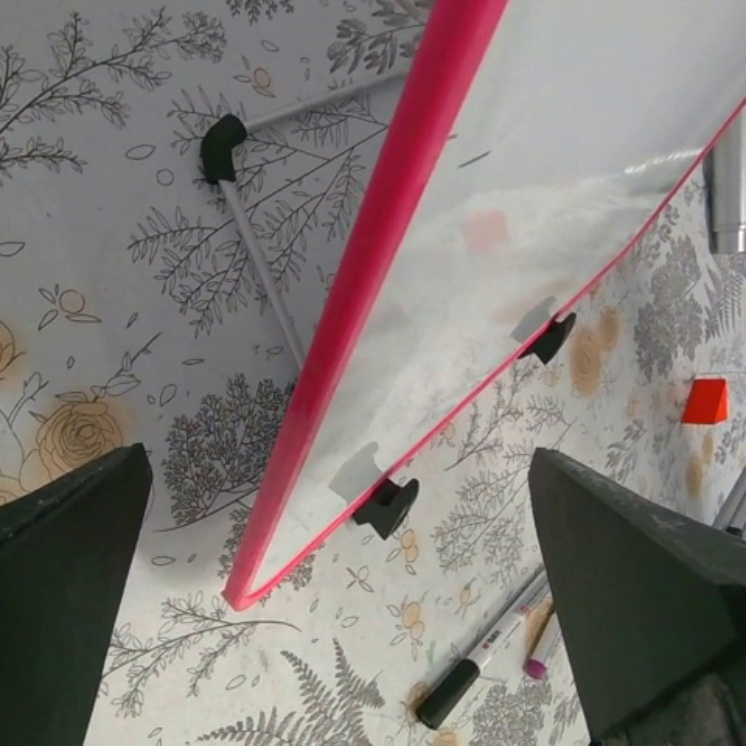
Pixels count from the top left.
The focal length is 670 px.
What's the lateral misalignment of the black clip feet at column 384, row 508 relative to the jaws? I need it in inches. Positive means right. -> 0.7
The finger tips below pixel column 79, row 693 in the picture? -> no
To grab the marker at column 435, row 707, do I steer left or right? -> right
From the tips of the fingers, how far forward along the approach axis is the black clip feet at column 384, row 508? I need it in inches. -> 2.1
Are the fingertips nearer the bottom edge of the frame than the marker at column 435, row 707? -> no
